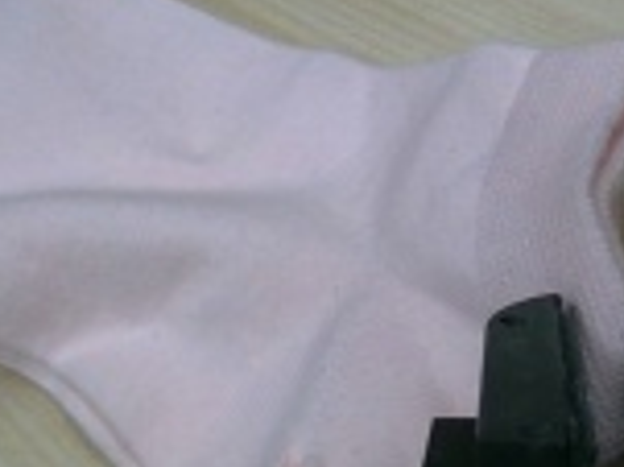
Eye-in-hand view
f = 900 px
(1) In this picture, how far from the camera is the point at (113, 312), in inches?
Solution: about 5.7 in
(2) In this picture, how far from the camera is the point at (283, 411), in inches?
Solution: about 4.7 in
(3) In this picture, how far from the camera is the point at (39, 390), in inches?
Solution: about 6.3 in
